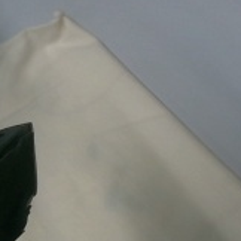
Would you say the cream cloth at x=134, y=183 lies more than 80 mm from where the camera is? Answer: yes
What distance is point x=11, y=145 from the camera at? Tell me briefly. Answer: The camera is separated from point x=11, y=145 by 82 mm.
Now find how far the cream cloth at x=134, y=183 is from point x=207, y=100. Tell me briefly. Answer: The distance from point x=207, y=100 to the cream cloth at x=134, y=183 is 72 mm.
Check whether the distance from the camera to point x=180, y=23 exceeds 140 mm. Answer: yes
